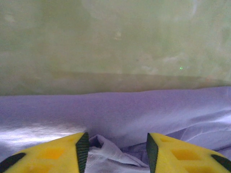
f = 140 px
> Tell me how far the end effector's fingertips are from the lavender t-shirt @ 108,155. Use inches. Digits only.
1.2
